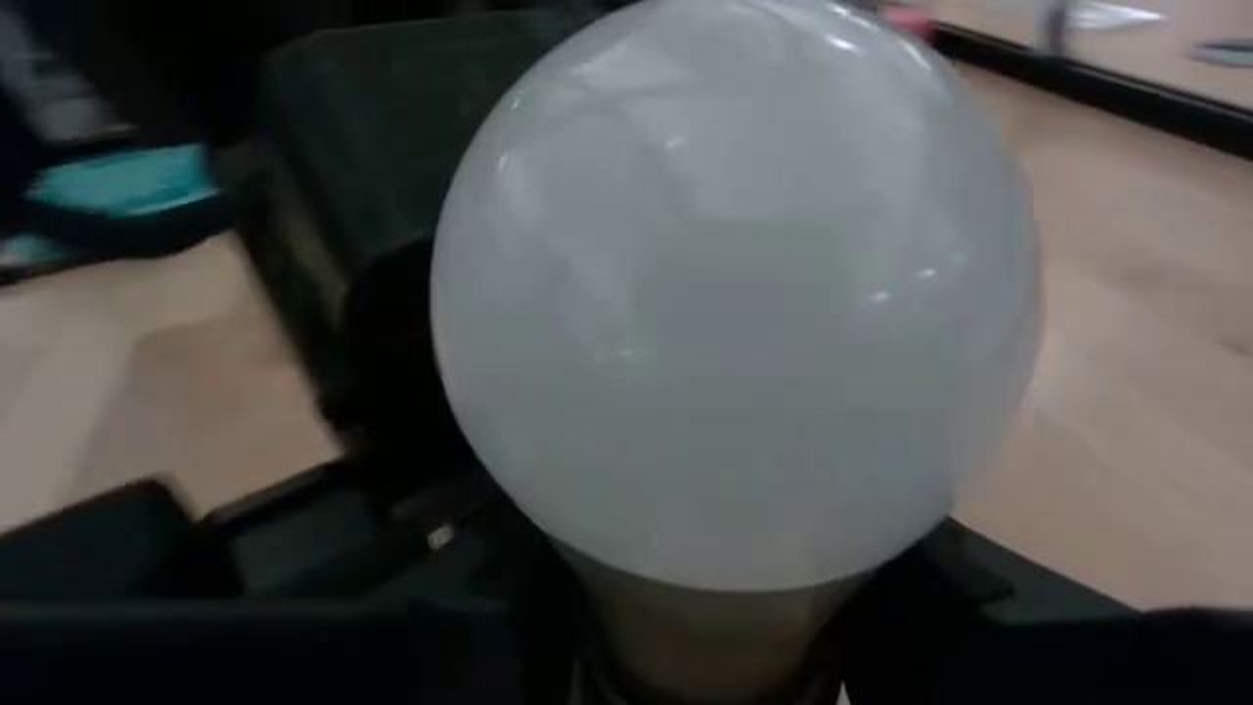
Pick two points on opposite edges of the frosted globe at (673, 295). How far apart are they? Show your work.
True span ≈ 5.9 cm
Edge pixels: (433, 295), (1036, 295)
Span in pixels = 1036 − 433 = 603 px
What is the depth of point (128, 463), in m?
0.250
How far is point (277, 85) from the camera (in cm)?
8.5
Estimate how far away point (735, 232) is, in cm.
5.3
